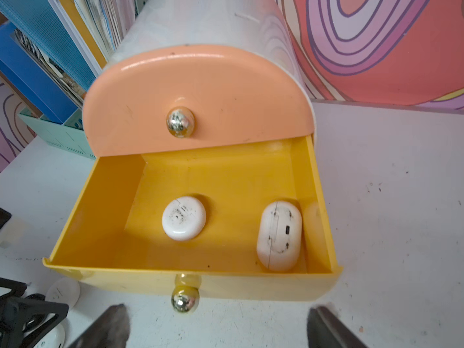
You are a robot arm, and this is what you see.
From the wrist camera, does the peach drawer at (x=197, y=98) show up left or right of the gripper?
left
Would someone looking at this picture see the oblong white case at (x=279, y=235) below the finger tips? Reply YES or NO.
NO
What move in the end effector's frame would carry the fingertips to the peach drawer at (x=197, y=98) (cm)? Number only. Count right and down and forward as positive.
(-2.0, -7.5, +12.0)
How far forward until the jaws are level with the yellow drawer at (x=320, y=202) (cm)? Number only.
8.0
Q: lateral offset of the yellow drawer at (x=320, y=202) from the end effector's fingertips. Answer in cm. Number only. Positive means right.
+7.2
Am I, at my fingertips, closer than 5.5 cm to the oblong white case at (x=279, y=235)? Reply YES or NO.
NO
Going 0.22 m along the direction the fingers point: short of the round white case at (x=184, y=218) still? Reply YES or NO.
NO
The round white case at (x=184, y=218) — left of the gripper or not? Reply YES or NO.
YES
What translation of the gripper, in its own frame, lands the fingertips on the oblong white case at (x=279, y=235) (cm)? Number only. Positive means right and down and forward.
(+5.3, +3.7, +10.8)
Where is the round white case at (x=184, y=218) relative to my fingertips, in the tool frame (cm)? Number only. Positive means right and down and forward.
(-4.4, +4.4, +14.6)
